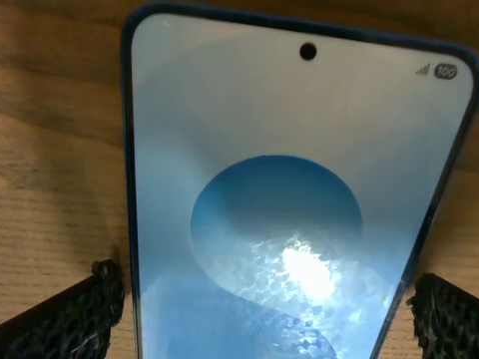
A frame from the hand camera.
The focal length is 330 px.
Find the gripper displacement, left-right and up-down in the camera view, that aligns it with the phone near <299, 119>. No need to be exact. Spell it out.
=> Eight millimetres to the right, fifty-three millimetres up.
